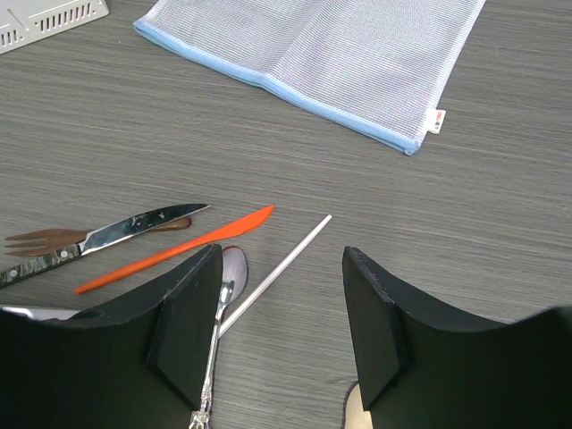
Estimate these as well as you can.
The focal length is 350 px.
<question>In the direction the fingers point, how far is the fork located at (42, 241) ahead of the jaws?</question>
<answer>9.9 centimetres</answer>
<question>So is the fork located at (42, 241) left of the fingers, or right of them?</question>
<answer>left</answer>
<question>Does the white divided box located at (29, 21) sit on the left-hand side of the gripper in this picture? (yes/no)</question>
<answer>yes</answer>
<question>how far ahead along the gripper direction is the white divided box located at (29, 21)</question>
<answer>29.7 centimetres</answer>
